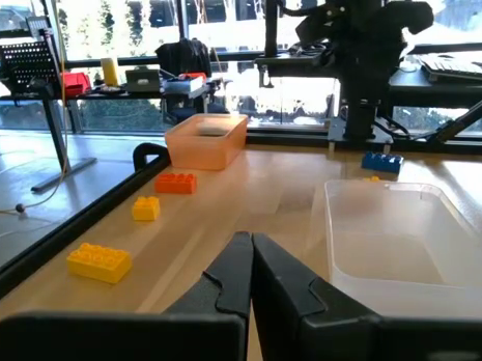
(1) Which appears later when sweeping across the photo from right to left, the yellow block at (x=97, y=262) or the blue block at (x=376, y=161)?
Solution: the yellow block
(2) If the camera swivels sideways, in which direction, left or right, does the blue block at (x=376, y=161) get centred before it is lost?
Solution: right
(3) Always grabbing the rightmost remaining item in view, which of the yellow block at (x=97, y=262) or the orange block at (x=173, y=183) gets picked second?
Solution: the yellow block
